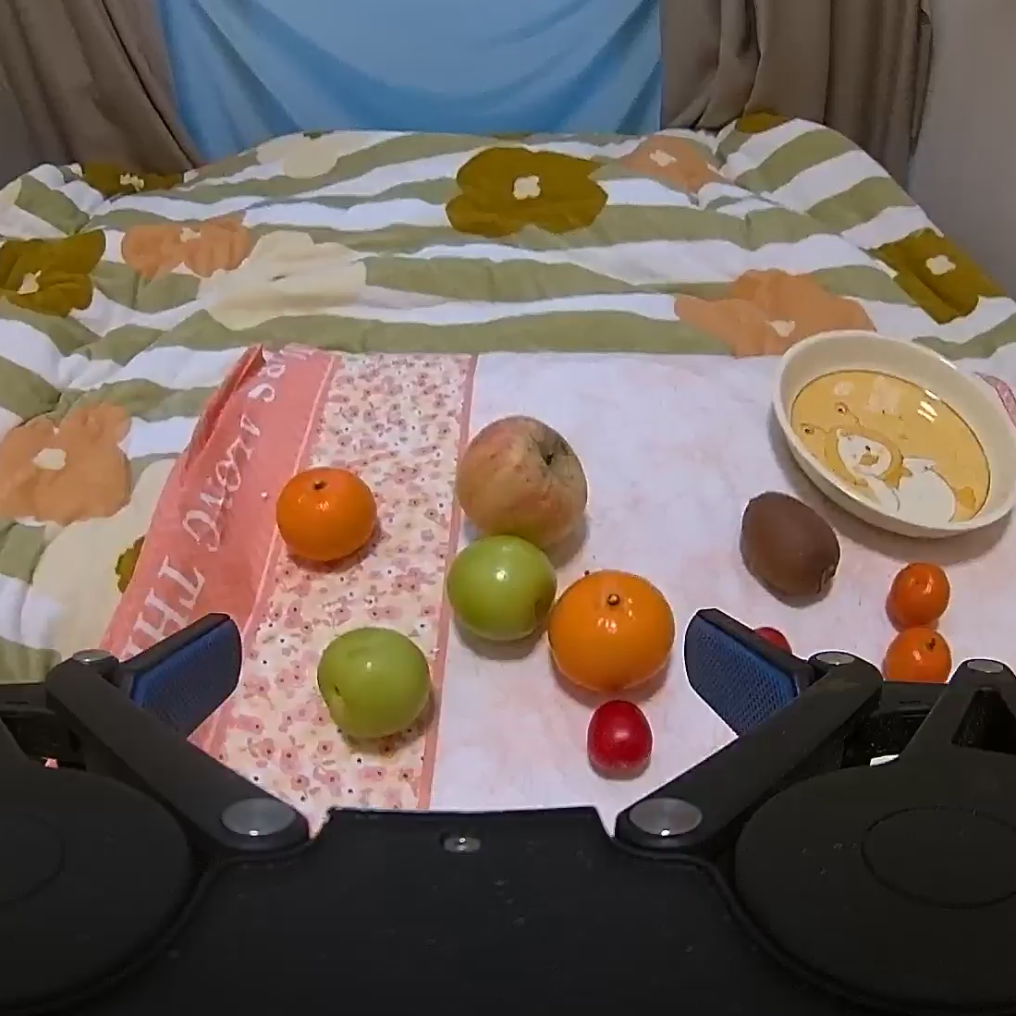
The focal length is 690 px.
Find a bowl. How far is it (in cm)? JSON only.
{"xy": [902, 440], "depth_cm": 42.6}
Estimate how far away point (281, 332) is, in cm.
91.4
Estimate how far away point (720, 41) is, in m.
1.096
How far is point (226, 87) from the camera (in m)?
1.427
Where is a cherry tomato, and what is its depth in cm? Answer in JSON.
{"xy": [620, 740], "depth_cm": 29.0}
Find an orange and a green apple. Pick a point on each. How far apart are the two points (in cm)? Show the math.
Orange: pixel (610, 631), depth ≈ 30.9 cm
Green apple: pixel (373, 682), depth ≈ 30.3 cm
Gap in the image plane ≈ 11.1 cm
Depth gap = 30.9 − 30.3 = 0.6 cm
Total distance = √(gap in the image plane² + depth gap²) = √(11.1² + 0.6²) = 11.1 cm
